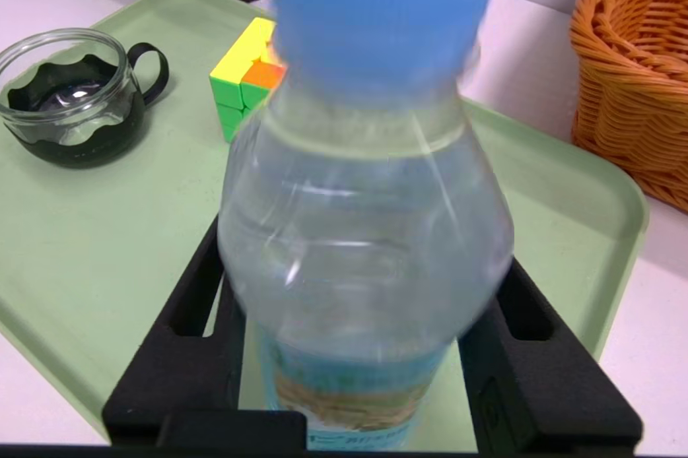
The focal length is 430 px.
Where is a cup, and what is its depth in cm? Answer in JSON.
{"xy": [43, 64], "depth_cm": 25.5}
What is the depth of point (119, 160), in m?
0.264
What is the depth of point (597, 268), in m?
0.223
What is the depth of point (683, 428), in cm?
18.2
